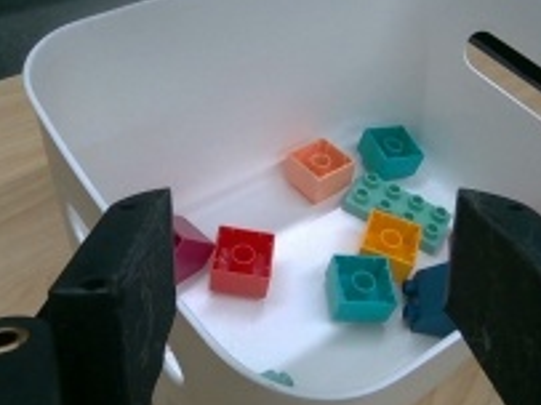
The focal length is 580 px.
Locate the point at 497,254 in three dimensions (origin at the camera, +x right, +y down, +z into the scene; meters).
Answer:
(0.034, 0.008, 0.088)

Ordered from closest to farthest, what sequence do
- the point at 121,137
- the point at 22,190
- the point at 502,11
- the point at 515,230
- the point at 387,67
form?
the point at 515,230 < the point at 121,137 < the point at 502,11 < the point at 22,190 < the point at 387,67

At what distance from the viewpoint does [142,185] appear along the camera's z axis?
312 millimetres

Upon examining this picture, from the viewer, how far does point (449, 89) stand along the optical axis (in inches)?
14.56

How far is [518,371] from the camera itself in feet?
0.268

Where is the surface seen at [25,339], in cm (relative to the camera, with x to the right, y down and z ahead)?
(-2.9, 1.6, 6.7)

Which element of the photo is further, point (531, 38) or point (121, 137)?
point (531, 38)

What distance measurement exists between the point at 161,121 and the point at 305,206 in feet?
0.387

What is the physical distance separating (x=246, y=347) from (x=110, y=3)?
1512 millimetres

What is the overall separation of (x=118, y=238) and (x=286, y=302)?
9.86 inches

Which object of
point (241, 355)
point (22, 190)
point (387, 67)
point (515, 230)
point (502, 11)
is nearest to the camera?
point (515, 230)

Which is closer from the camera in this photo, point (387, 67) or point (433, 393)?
point (433, 393)

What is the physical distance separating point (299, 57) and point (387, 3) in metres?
0.065

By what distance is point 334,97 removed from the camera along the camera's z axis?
37.3cm

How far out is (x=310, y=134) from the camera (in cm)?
38.6

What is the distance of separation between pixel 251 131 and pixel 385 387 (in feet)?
0.722

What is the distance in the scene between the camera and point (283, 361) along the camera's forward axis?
30.2 centimetres

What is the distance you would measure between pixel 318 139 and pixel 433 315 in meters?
0.142

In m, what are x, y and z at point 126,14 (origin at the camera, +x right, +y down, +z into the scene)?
(-0.060, -0.078, 0.237)

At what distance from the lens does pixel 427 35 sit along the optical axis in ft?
1.195

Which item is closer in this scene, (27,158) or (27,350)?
(27,350)

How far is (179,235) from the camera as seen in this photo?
0.310 metres

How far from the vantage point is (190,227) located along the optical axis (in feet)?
1.066
